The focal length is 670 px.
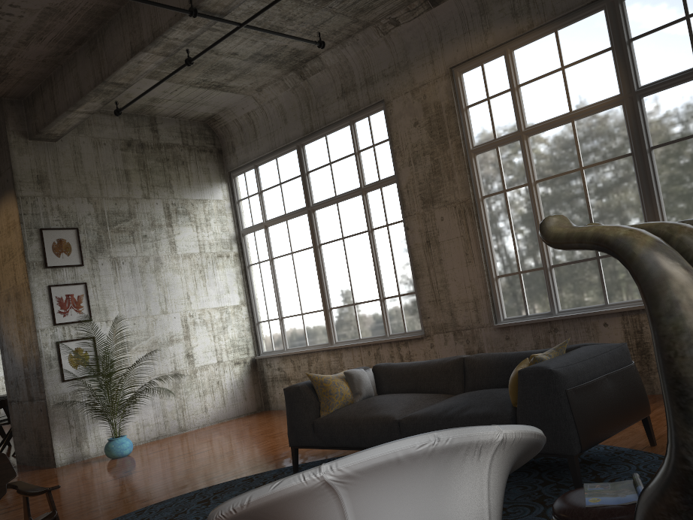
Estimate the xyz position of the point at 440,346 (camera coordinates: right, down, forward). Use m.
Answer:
(1.29, 1.19, 9.06)

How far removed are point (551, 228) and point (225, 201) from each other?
36.2 ft

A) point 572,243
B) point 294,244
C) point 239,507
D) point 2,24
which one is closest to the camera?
point 572,243

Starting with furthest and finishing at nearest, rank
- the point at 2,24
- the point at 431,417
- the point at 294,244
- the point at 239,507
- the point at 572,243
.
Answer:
1. the point at 294,244
2. the point at 2,24
3. the point at 431,417
4. the point at 239,507
5. the point at 572,243

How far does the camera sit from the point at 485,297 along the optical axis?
854 cm

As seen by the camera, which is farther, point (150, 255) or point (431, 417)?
point (150, 255)

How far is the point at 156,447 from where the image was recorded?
9473mm

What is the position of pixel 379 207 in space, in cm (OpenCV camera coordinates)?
(48, -77, 979)

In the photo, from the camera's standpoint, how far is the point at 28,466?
9771 millimetres

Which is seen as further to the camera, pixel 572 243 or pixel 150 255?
pixel 150 255

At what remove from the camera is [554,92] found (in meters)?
7.85

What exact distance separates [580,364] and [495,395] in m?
0.73

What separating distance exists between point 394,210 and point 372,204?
0.44 metres

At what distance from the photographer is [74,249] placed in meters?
9.90

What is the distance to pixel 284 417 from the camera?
10413 mm

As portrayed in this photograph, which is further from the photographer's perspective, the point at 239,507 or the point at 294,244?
the point at 294,244

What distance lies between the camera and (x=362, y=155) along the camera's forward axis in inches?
393

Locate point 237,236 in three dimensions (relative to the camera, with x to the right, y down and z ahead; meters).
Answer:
(-1.96, -0.42, 12.06)

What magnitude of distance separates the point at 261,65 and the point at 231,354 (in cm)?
482

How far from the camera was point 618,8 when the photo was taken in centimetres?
727

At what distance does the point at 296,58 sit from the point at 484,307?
15.1ft

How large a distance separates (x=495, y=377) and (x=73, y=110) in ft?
21.7

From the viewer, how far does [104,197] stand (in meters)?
10.4
